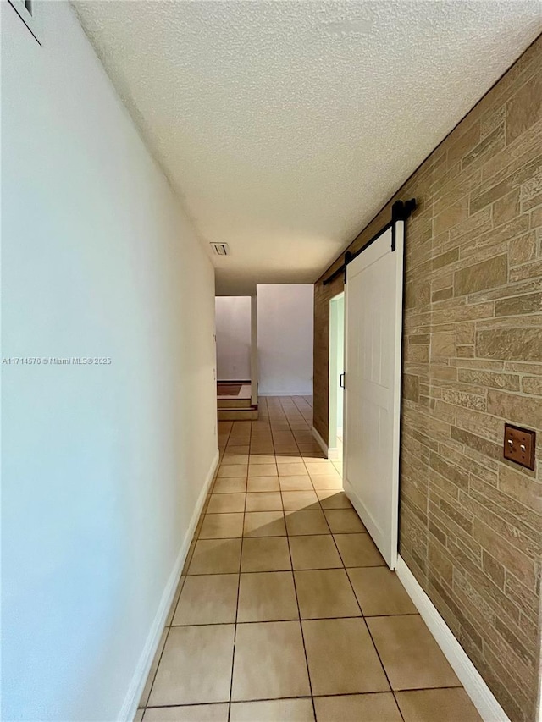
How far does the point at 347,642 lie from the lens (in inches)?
59.9

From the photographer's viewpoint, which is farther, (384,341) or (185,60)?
(384,341)

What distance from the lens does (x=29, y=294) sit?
71 centimetres

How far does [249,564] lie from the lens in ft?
6.73

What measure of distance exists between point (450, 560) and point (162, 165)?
2286mm

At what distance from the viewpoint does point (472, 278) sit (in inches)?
50.9

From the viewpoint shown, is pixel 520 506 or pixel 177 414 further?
pixel 177 414

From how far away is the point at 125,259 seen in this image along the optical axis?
122 cm

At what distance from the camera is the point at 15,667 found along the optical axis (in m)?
0.65

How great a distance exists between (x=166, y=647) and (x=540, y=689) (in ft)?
4.66

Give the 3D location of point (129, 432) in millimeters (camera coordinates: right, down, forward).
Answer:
(-541, 273, 1251)

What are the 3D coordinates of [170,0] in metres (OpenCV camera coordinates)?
(-0.26, -0.92, 0.83)

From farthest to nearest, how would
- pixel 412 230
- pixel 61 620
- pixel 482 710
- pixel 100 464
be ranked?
pixel 412 230, pixel 482 710, pixel 100 464, pixel 61 620

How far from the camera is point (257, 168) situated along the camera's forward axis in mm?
1648

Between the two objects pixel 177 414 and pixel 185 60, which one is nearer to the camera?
pixel 185 60

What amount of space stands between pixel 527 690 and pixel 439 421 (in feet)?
2.97

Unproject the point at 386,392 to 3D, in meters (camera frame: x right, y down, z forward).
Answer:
(0.72, 0.19, 2.03)

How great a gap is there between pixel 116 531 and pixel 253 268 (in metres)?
3.24

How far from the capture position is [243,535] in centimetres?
236

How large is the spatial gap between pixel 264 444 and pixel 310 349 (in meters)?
4.54

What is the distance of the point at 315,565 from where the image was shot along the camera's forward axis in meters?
2.04

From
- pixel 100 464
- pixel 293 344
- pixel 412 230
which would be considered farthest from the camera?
pixel 293 344

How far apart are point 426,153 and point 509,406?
4.05 feet
